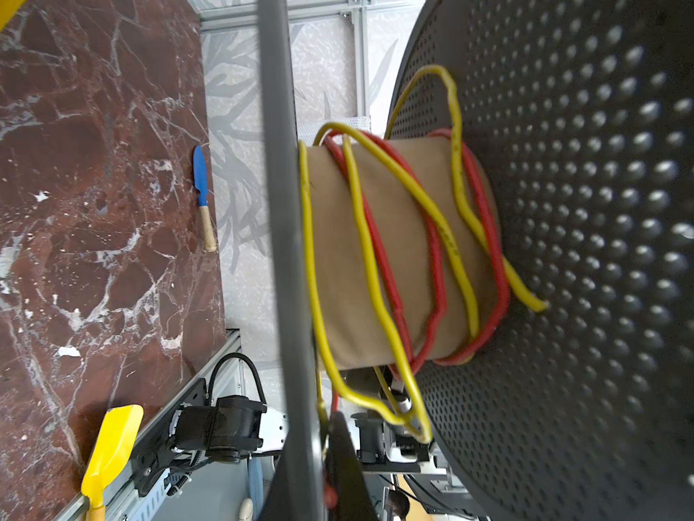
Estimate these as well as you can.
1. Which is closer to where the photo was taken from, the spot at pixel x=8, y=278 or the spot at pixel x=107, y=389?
the spot at pixel x=8, y=278
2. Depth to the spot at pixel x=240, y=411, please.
461 millimetres
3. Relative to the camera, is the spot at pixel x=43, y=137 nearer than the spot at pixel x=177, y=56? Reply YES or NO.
YES
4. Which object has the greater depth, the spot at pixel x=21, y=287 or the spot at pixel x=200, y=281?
the spot at pixel x=200, y=281
